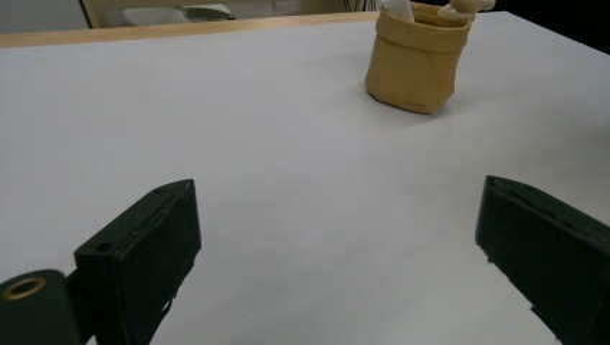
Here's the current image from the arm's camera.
Q1. Calculate the distance from the spot at column 420, row 109 to the spot at column 170, row 130. Give it in m. A rough figure will do.
A1. 0.22 m.

Q2. I want to know how far the spot at column 312, row 178 is from the camera. Give it in m. A rough figure will do.
A2. 0.22 m.

Q3. Could you estimate how far the spot at column 170, row 130 is from the camera in m? A rough figure will do.
A3. 0.24 m.

Q4. Is the camera closer to the spot at column 183, row 217 than to the spot at column 420, row 109? Return a boolean.
A4. True

Q5. Who is nearer to the camera, the spot at column 594, row 124 or the spot at column 32, row 155?
A5. The spot at column 32, row 155.

